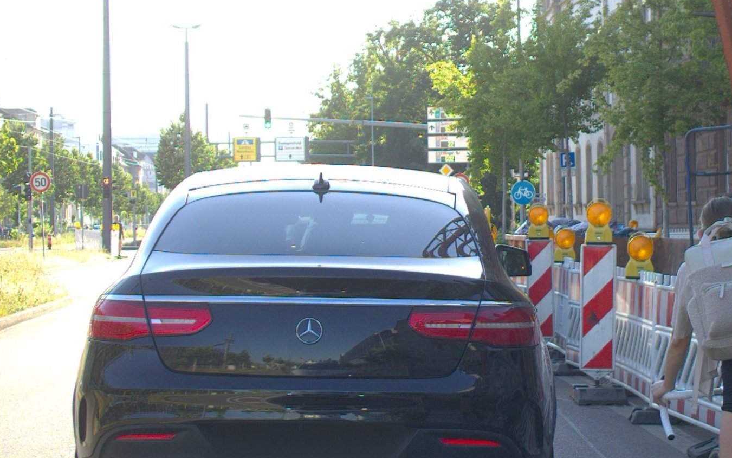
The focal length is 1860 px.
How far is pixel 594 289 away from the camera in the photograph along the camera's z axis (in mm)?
17425

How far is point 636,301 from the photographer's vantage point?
605 inches

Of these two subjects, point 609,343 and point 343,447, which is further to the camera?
point 609,343

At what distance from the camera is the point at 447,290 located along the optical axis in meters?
7.08

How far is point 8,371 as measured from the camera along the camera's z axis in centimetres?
1785

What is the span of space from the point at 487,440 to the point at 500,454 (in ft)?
0.24

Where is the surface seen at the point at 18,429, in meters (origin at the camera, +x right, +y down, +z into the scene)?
(-2.40, 1.37, 12.87)

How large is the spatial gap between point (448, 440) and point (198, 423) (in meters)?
0.95

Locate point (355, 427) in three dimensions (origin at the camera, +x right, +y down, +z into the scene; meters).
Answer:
(-0.04, 0.73, 6.89)

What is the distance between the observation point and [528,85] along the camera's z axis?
43.8 m

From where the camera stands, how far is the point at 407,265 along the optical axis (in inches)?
284

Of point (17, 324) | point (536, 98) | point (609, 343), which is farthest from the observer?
point (536, 98)

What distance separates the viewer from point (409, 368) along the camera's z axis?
22.9 ft

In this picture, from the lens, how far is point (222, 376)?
703 centimetres

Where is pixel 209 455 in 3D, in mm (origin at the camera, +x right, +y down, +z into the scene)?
(-591, 853, 7045)

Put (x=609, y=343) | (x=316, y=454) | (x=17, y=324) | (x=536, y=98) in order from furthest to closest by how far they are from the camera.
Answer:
1. (x=536, y=98)
2. (x=17, y=324)
3. (x=609, y=343)
4. (x=316, y=454)

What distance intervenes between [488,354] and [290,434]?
81cm

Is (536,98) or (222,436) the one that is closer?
(222,436)

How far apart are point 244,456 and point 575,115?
37.3m

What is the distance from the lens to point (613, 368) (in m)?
15.3

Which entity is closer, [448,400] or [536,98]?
[448,400]

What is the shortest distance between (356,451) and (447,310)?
25.2 inches

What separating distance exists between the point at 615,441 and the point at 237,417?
6.14 metres
